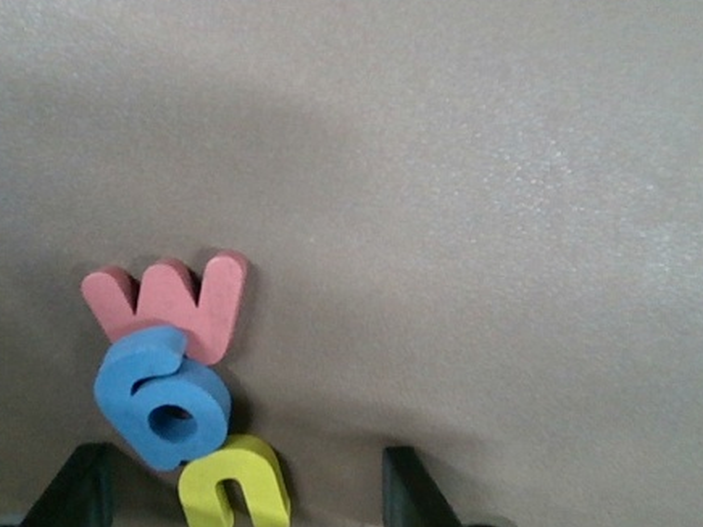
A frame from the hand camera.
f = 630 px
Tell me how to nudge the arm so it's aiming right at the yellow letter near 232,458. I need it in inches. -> 0.1 inches left; 0.5 inches up.
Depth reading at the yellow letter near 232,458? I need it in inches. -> 5.6 inches.
